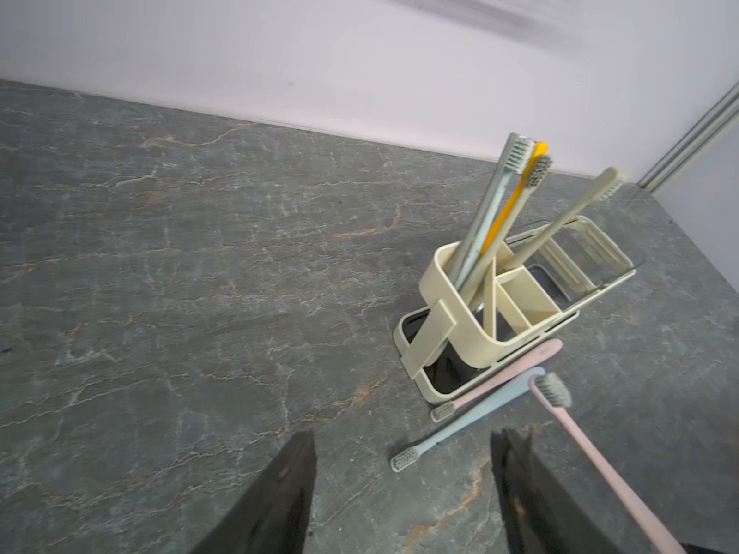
### If we only count the gripper's forward direction, how far is the blue toothbrush at 469,417 from the fingertips?
130 millimeters

### Does aligning the hand with the blue toothbrush at 469,417 involve moving right?
Yes

